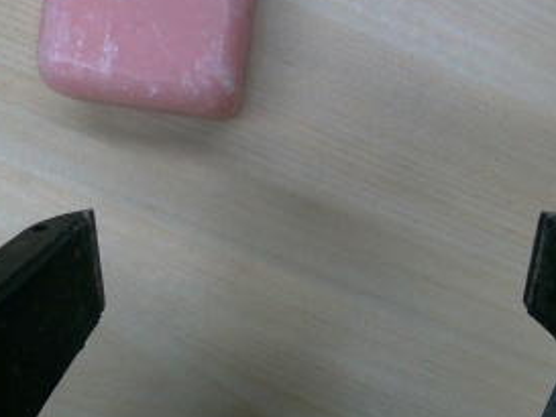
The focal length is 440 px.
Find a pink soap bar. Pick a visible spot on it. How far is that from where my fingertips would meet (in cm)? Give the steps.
Where the fingertips would meet: pixel (309, 222), depth ≈ 11.2 cm
Pink soap bar: pixel (147, 13), depth ≈ 11.0 cm
Forward = object depth − fingertip depth = 11.0 − 11.2 = -0.2 cm
Right of the fingertips ≈ -4.0 cm
Down from the fingertips ≈ -5.2 cm
Distance = √(forward² + right² + down²) = √((-0.2)² + (-4.0)² + (-5.2)²) = 6.6 cm
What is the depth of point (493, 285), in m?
0.15
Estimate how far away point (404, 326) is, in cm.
14.8
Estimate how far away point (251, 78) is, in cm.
14.1
